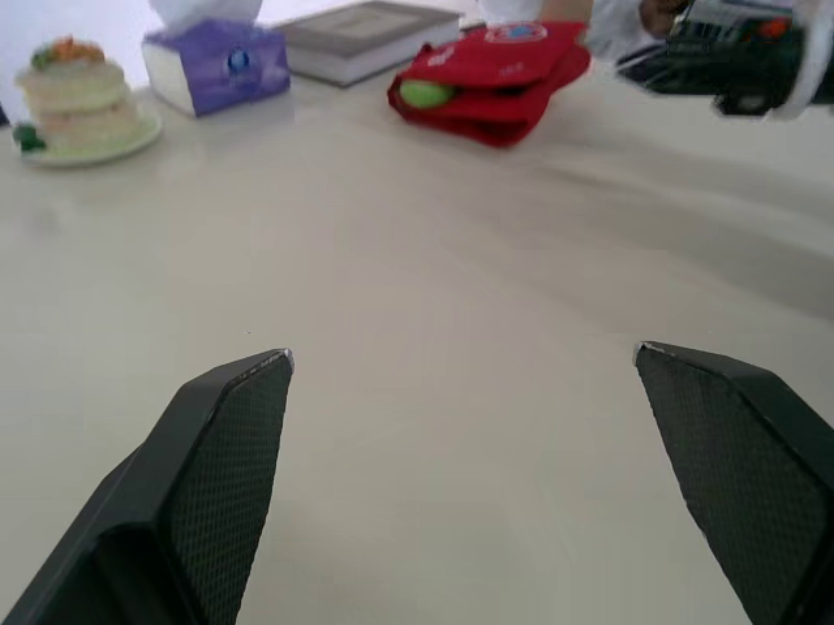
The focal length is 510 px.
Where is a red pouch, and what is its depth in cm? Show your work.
Location: (508, 68)
Endpoints: (391, 105), (586, 71)
Size in pixels = √((586 - 391)² + (105 - 71)²) = 198 px
Actual size ≈ 19.4 cm
Depth = focal length · actual size / size in pixels = 510 · 19.4 / 198 = 50.0 cm
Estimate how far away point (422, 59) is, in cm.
50.3
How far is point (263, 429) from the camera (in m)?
0.087
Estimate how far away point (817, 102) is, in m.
0.316
